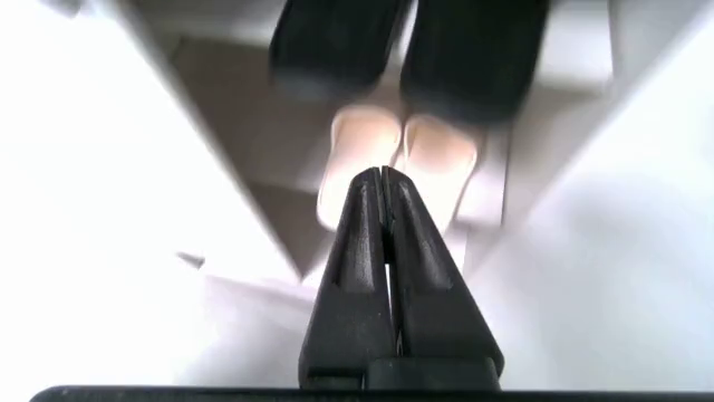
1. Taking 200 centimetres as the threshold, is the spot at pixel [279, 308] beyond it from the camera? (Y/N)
N
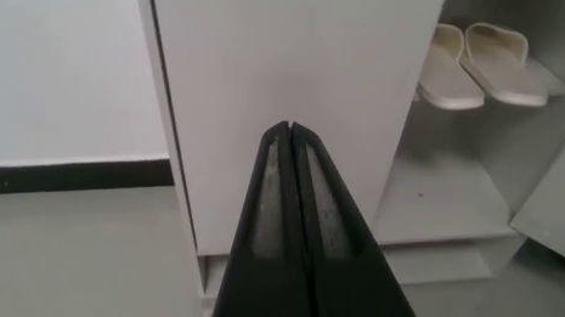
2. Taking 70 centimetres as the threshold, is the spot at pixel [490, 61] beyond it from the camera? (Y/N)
N
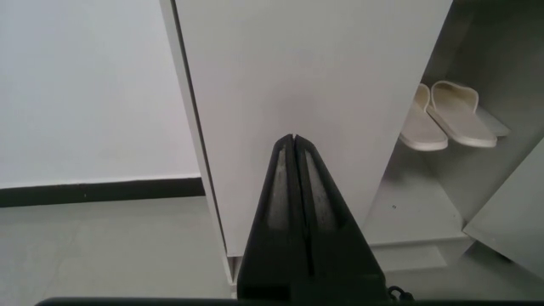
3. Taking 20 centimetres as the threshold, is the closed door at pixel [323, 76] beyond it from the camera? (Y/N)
Y
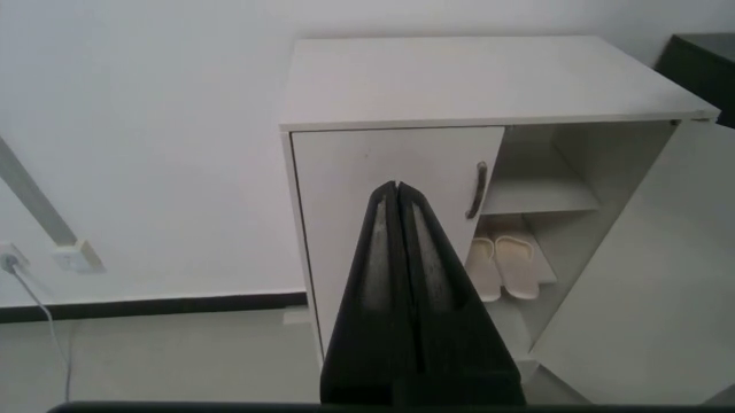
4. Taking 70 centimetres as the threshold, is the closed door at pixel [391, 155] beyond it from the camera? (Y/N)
N
